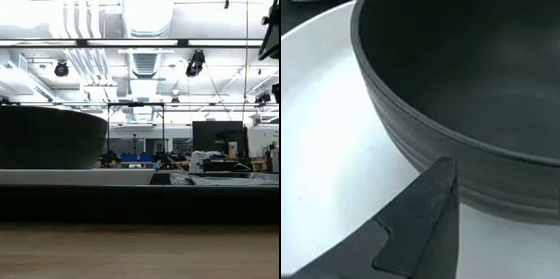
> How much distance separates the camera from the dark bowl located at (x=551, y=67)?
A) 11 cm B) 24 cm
B
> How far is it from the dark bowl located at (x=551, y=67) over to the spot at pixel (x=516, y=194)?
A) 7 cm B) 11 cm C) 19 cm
B
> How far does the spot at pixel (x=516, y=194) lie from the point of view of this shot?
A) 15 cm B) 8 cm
A
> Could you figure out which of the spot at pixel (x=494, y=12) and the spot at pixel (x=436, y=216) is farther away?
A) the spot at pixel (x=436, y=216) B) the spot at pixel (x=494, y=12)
B
